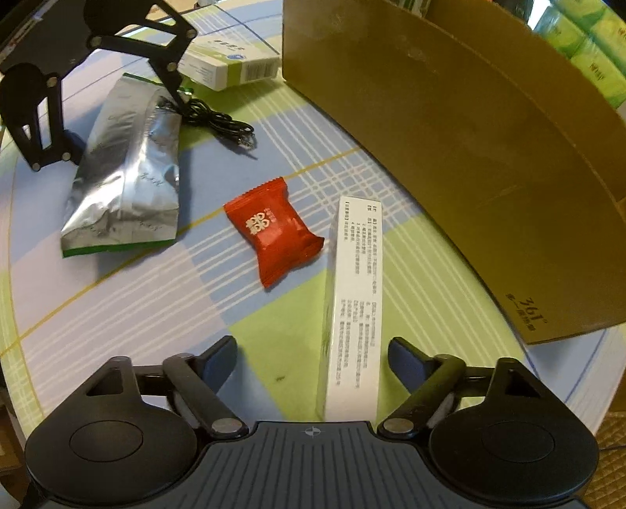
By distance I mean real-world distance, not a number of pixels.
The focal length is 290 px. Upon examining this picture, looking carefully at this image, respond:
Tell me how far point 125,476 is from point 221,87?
0.263 metres

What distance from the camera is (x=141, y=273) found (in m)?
0.172

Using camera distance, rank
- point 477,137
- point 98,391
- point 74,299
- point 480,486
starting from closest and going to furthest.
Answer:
point 480,486 < point 98,391 < point 477,137 < point 74,299

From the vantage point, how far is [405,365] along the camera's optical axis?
116mm

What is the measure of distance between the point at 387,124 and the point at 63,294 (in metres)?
0.258

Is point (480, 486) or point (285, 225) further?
point (285, 225)

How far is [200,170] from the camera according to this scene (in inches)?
7.95

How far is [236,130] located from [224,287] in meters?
0.125

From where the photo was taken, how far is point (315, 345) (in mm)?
171

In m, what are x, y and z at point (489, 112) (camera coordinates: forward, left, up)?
(0.104, -0.085, 0.074)

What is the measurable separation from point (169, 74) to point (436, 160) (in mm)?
189

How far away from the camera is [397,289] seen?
187 mm

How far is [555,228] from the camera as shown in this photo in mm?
107

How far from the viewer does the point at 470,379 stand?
79 millimetres

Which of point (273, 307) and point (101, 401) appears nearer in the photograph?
point (101, 401)

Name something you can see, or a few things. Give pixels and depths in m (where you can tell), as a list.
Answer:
- red candy packet (274, 231): 0.180 m
- white-and-green box (231, 63): 0.196 m
- large cardboard box (470, 137): 0.124 m
- long white carton (356, 305)
- pouch (129, 168)

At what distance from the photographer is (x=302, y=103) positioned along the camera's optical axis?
0.235 metres

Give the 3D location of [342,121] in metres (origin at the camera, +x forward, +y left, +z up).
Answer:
(0.207, -0.025, 0.115)
